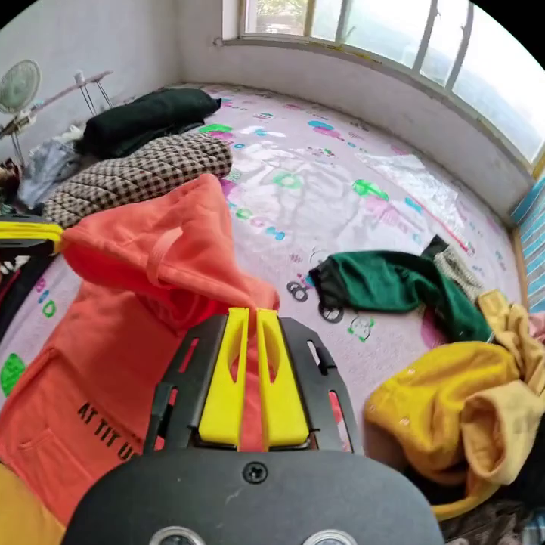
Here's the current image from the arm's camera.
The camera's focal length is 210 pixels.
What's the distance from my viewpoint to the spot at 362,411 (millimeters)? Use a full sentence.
Seen from the camera, the spot at 362,411 lies at a depth of 290 millimeters.
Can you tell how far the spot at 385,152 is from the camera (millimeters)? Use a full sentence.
The distance between the lens and the spot at 385,152 is 873 millimeters.
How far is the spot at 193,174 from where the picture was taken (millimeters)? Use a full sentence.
Judging by eye, the spot at 193,174 is 474 millimeters from the camera.
